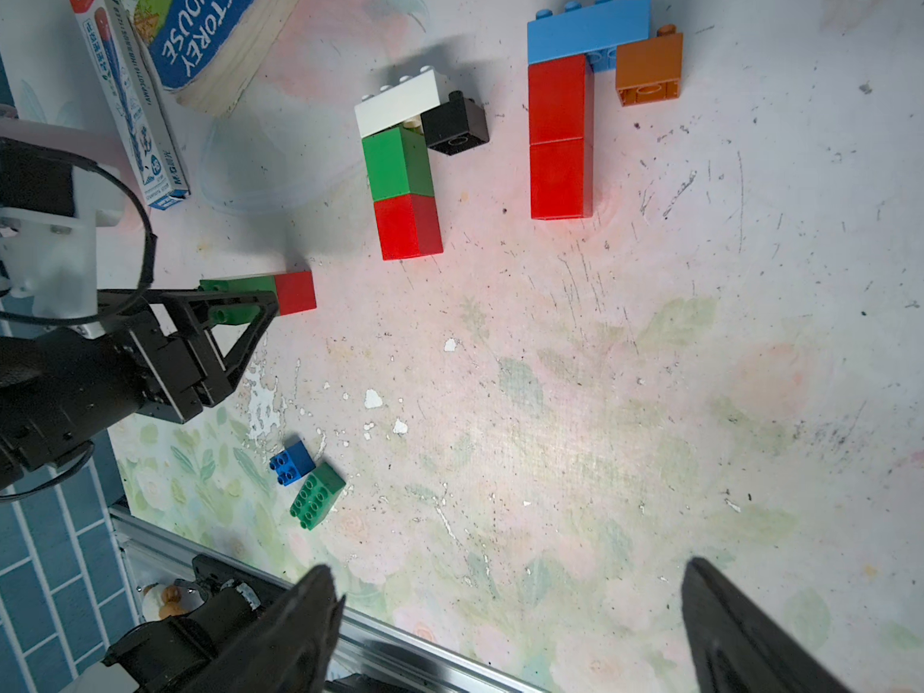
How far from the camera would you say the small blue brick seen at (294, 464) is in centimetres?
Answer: 40.5 centimetres.
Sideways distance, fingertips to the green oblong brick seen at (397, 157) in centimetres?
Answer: Looks like 7.2 centimetres left.
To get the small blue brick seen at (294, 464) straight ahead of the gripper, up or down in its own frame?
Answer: For pointing at the small blue brick seen at (294, 464), the required vertical shift in the gripper's own frame is down.
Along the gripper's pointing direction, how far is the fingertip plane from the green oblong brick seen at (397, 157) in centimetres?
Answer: The green oblong brick seen at (397, 157): 23.2 centimetres.
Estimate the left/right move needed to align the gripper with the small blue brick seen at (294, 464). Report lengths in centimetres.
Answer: Close to 21.1 centimetres left.
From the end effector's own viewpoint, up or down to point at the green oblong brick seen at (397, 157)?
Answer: Head up to aim at the green oblong brick seen at (397, 157).
